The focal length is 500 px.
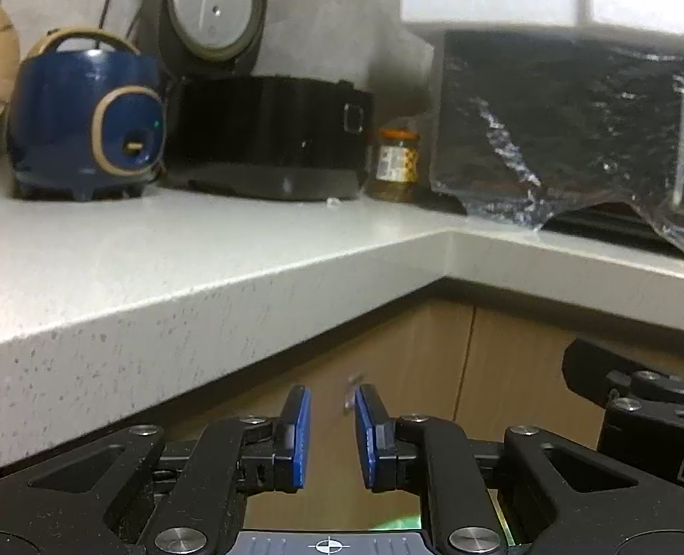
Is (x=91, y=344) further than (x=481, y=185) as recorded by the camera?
No

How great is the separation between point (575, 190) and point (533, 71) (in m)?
0.172

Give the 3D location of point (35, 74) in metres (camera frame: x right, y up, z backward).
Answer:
(-0.369, 0.248, -0.492)

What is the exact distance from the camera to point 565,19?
0.552 meters

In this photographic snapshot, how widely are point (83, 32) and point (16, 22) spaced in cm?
18.3

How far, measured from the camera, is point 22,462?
16.8 centimetres

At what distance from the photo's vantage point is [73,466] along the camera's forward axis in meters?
0.076

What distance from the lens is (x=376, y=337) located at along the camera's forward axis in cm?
47.8

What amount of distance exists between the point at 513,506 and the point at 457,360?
524 mm

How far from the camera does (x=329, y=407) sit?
42.4cm

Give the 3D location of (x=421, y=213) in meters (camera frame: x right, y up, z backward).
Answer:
(0.110, 0.089, -0.695)

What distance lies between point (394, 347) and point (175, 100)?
52.0 cm

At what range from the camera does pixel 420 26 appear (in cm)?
67.1

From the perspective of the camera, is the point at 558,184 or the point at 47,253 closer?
the point at 47,253

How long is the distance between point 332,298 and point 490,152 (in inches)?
17.13

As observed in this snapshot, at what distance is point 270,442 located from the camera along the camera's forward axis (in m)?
0.105

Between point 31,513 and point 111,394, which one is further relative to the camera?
point 111,394

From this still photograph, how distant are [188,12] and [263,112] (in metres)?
0.309

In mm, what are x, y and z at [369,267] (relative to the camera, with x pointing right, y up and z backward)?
(21, 8, -395)

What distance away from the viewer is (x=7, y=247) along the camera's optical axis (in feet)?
1.002

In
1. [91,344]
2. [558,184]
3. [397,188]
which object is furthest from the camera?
[397,188]

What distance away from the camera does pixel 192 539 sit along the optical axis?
0.196 ft

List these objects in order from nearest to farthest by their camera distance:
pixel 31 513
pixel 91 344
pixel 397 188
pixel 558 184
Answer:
pixel 31 513 < pixel 91 344 < pixel 558 184 < pixel 397 188
